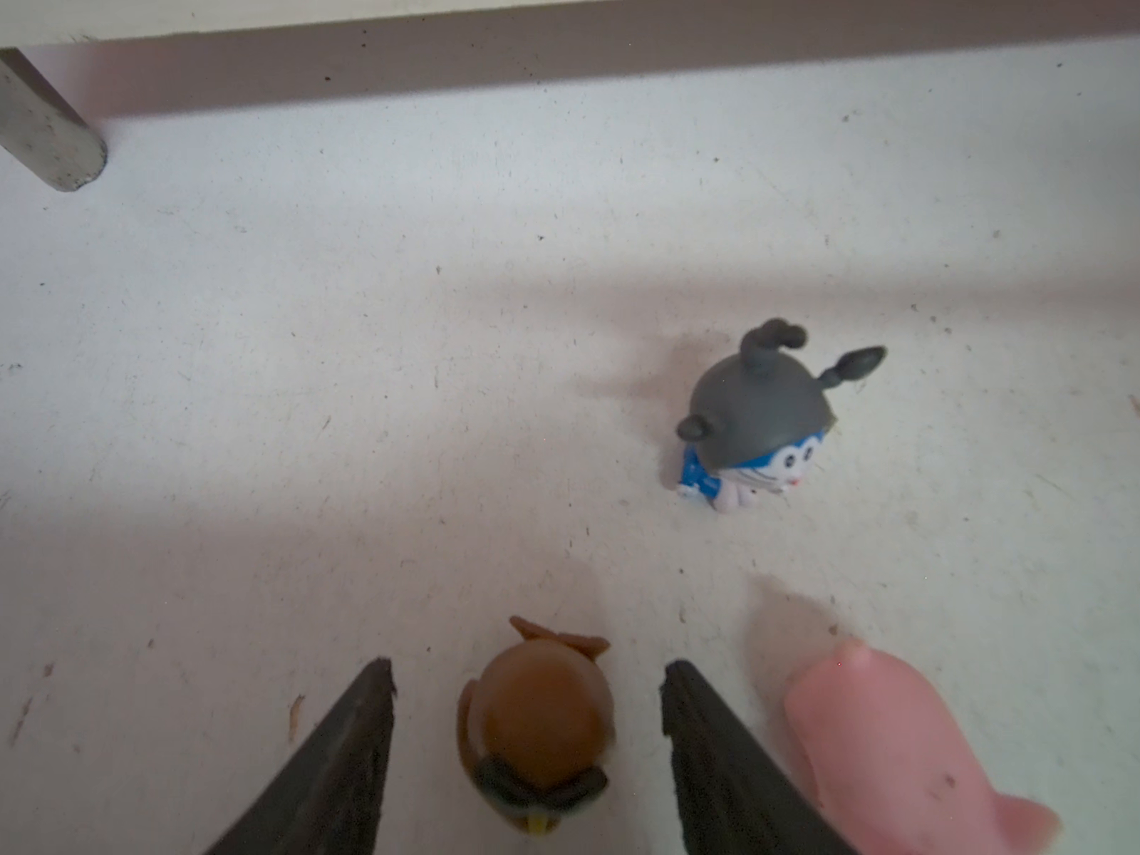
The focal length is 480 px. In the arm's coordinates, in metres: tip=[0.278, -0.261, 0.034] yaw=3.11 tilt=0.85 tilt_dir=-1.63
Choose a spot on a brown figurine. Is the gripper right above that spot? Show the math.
Brown figurine: at (536, 717)
Spot straight below the gripper: (526, 689)
Error right in the picture ≈ 0.001 m
Error up in the picture ≈ -0.003 m
Picture right, in the arm's axes = (cos(yaw), sin(yaw)) = (cos(3.11), sin(3.11)) = (-1.000, 0.032)
Picture up, in the arm's axes = (-sin(yaw), cos(yaw)) = (-0.032, -1.000)
Move = error right * picture right + error up * picture up = 0.001 * (-1.000, 0.032) + (-0.003) * (-0.032, -1.000) = (-0.001, 0.003) m
Target = tip + move = (0.278, -0.261) + (-0.001, 0.003) = (0.277, -0.258) m
Length of the move = sqrt((-0.001)^2 + 0.003^2) = 0.003 m
Lined up (within 0.02 m)? 0.003 < 0.02, so yes
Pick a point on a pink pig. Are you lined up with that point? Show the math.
Pink pig: at (890, 747)
Spot straight below the gripper: (526, 689)
Error right in the picture ≈ 0.070 m
Error up in the picture ≈ -0.010 m
Picture right, in the arm's axes = (cos(yaw), sin(yaw)) = (cos(3.11), sin(3.11)) = (-1.000, 0.032)
Picture up, in the arm's axes = (-sin(yaw), cos(yaw)) = (-0.032, -1.000)
Move = error right * picture right + error up * picture up = 0.070 * (-1.000, 0.032) + (-0.010) * (-0.032, -1.000) = (-0.070, 0.012) m
Target = tip + move = (0.278, -0.261) + (-0.070, 0.012) = (0.208, -0.249) m
Length of the move = sqrt((-0.070)^2 + 0.012^2) = 0.071 m
Lined up (within 0.02 m)? 0.071 >= 0.02, so no
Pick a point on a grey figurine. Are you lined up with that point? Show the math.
Grey figurine: at (756, 414)
Spot straight below the gripper: (526, 689)
Error right in the picture ≈ 0.047 m
Error up in the picture ≈ 0.049 m
Picture right, in the arm's axes = (cos(yaw), sin(yaw)) = (cos(3.11), sin(3.11)) = (-1.000, 0.032)
Picture up, in the arm's axes = (-sin(yaw), cos(yaw)) = (-0.032, -1.000)
Move = error right * picture right + error up * picture up = 0.047 * (-1.000, 0.032) + 0.049 * (-0.032, -1.000) = (-0.049, -0.047) m
Target = tip + move = (0.278, -0.261) + (-0.049, -0.047) = (0.229, -0.308) m
Length of the move = sqrt((-0.049)^2 + (-0.047)^2) = 0.068 m
Lined up (within 0.02 m)? 0.068 >= 0.02, so no
